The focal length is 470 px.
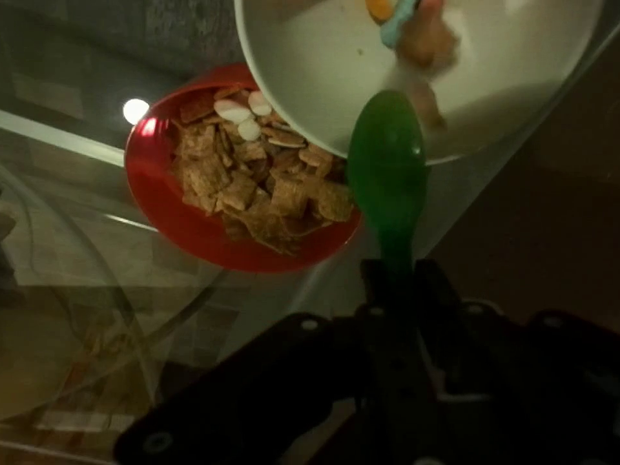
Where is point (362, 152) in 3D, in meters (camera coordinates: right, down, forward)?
(0.019, -0.029, 0.170)

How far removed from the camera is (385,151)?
165 mm

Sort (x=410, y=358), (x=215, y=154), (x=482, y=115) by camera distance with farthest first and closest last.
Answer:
(x=215, y=154), (x=482, y=115), (x=410, y=358)

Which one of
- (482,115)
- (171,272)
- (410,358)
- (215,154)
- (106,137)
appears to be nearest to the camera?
(410,358)

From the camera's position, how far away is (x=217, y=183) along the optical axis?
255 mm

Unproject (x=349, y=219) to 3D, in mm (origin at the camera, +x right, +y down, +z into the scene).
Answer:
(23, -7, 272)

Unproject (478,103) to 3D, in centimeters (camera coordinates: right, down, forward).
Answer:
(6.7, -5.2, 18.9)

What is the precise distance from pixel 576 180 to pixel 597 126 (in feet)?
0.11

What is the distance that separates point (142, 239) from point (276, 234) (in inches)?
52.01

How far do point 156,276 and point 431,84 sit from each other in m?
1.57

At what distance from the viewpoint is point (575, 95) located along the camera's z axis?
0.27 metres

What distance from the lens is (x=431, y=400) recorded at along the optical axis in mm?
86

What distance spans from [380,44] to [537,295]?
0.659ft

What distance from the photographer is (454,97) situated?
196mm

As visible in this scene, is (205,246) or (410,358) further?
(205,246)

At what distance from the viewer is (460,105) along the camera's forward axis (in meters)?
0.19

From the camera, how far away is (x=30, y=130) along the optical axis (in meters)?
0.30

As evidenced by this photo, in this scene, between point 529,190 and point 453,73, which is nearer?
point 453,73

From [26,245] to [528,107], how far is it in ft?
5.91

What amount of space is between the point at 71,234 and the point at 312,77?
153.8cm

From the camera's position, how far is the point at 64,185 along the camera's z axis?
1.35 meters

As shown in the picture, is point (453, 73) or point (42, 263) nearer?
point (453, 73)

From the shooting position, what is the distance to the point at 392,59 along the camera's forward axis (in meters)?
0.21
